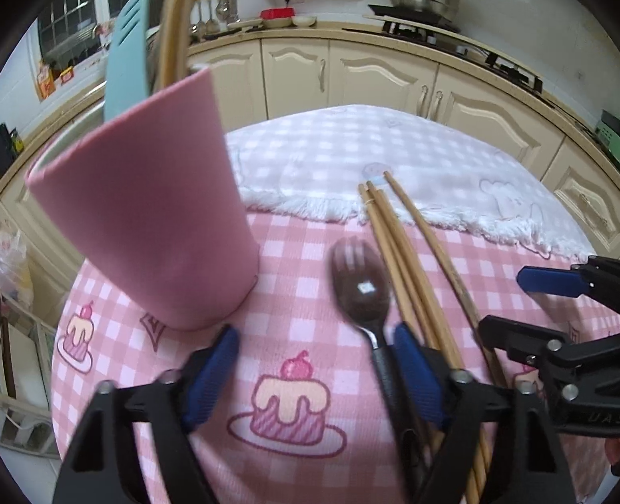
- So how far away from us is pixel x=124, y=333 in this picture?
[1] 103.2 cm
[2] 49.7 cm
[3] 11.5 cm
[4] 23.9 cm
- [3]
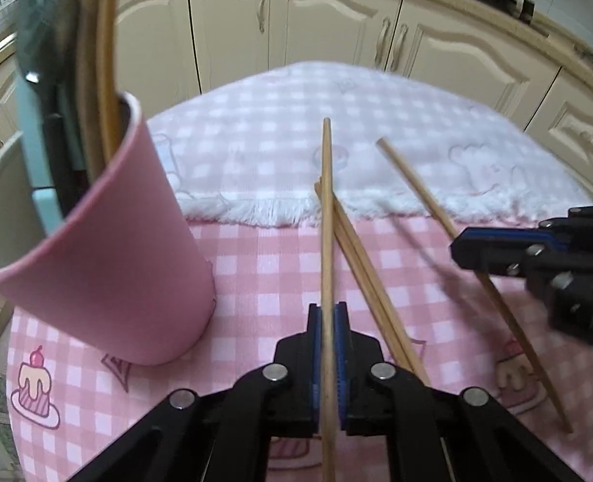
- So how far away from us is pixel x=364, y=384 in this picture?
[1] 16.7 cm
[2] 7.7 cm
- [2]
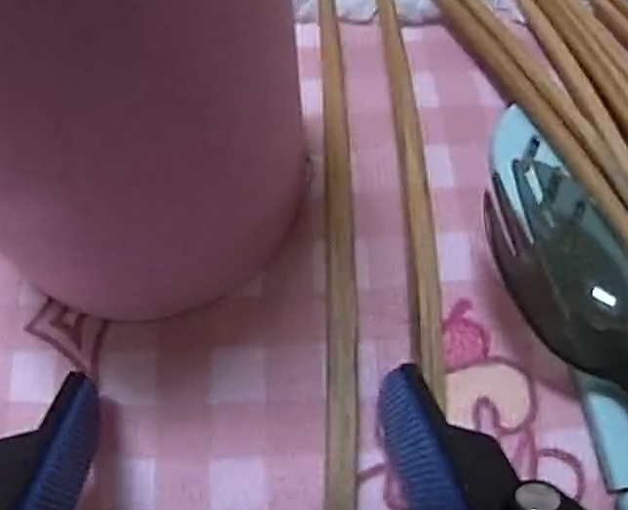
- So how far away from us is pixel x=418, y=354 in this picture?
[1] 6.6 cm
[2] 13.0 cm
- [2]
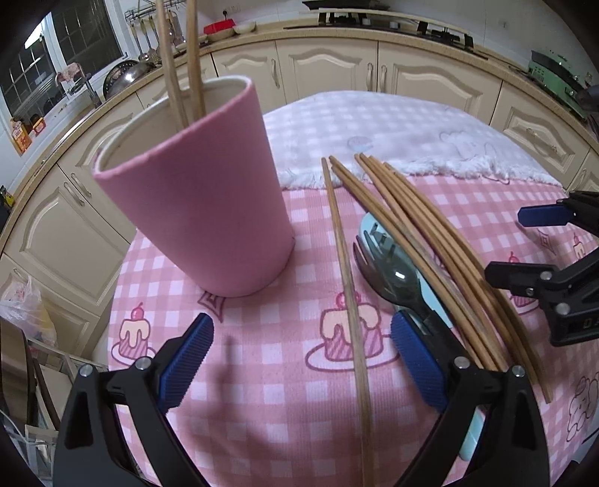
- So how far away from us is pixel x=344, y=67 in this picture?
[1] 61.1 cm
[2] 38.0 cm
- [1]
